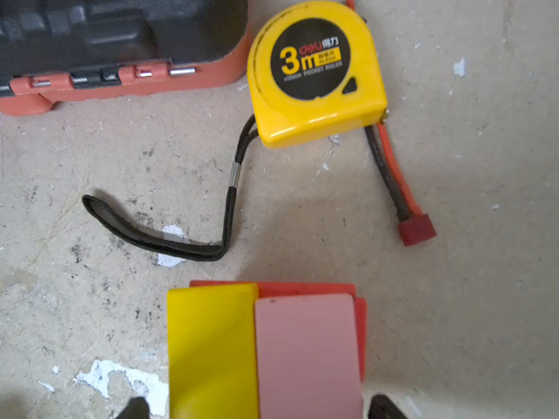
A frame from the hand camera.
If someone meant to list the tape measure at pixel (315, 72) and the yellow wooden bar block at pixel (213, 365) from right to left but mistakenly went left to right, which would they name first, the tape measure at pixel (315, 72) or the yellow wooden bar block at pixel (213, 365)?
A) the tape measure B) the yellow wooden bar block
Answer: B
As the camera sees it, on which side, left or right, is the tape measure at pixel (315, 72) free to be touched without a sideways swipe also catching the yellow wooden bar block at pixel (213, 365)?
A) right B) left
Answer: A
